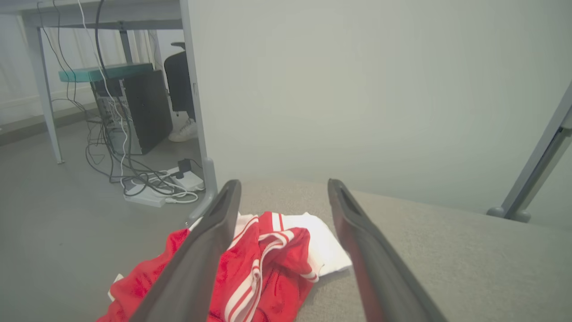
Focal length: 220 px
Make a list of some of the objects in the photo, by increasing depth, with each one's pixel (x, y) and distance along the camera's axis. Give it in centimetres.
- red and white shirt: [267, 271]; 21.6 cm
- teal box: [89, 74]; 95.0 cm
- white power strip: [148, 197]; 99.5 cm
- white power strip: [190, 181]; 111.6 cm
- black computer tower: [143, 97]; 136.0 cm
- black office chair: [176, 65]; 137.3 cm
- white shoe: [189, 130]; 172.1 cm

